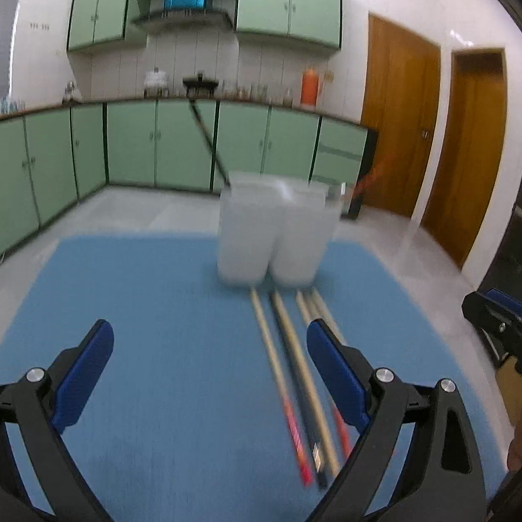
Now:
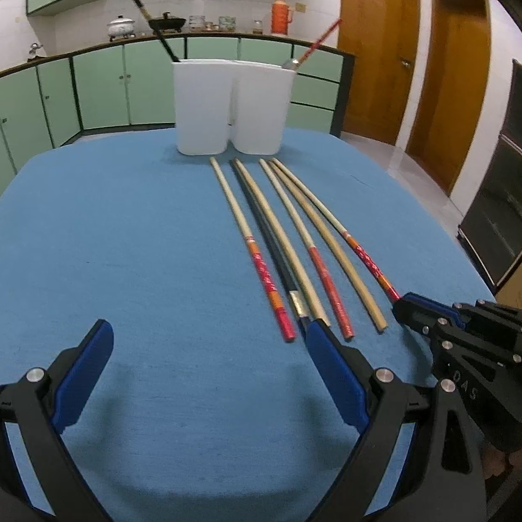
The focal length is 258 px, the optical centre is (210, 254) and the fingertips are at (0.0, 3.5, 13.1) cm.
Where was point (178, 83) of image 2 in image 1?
[228, 217]
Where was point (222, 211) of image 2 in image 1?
[259, 356]
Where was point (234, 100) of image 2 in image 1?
[277, 238]
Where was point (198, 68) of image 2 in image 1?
[250, 207]
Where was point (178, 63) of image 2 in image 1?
[230, 190]
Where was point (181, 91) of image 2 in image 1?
[230, 225]
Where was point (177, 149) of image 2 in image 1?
[218, 274]
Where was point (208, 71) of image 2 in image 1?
[261, 211]
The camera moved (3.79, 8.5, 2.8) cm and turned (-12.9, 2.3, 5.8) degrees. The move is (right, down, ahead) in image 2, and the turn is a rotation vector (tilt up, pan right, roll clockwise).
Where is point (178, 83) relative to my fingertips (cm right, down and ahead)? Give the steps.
In image 1: (228, 217)
Lens distortion: too large to triangulate
Depth by eye ≈ 24.1 cm
Right of the camera ≈ -3.6 cm
Down from the camera ≈ -19.1 cm
From the fingertips = (right, down, depth) - fingertips = (-3.6, -19.1, 24.1) - (0.0, 3.5, 13.1) = (-3.6, -22.6, 11.0) cm
Would closing now pinch that exact spot? no
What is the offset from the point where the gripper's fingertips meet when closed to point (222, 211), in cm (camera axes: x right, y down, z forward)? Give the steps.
In image 1: (259, 356)
Lens distortion: too large to triangulate
Depth by eye ≈ 22.9 cm
Right of the camera = (x - centre x) · depth / focal length = (222 - 210) · 22.9 / 258 = 1.1 cm
Down from the camera = (y - centre y) · depth / focal length = (211 - 254) · 22.9 / 258 = -3.8 cm
From the fingertips = (right, down, depth) - fingertips = (1.1, -3.8, 22.9) - (0.0, 3.5, 13.1) = (1.1, -7.3, 9.8) cm
Would closing now pinch that exact spot? no
